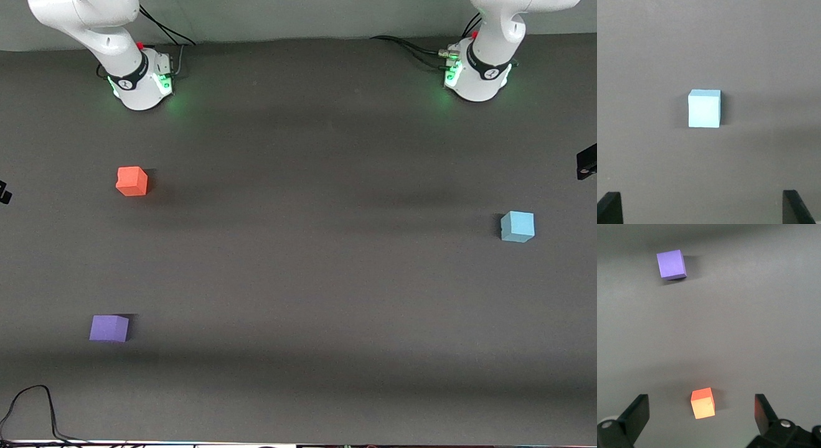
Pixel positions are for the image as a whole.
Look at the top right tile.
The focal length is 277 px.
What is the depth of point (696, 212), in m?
0.647
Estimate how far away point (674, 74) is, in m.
0.570
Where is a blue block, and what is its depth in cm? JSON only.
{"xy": [704, 108], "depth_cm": 51.7}
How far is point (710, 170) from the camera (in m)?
0.620
